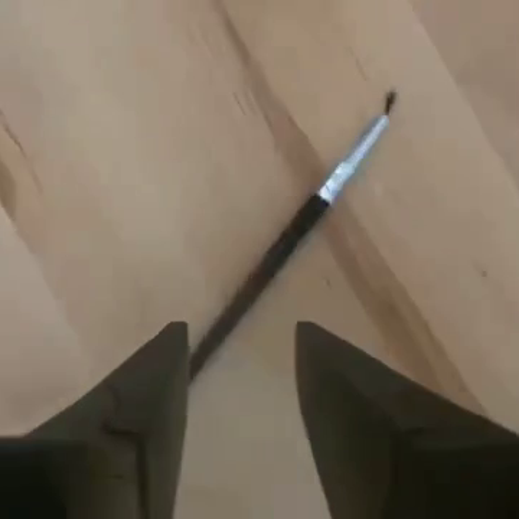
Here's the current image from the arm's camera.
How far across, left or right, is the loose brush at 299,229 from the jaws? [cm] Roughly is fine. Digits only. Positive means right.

2

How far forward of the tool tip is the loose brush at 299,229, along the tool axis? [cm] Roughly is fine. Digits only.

4

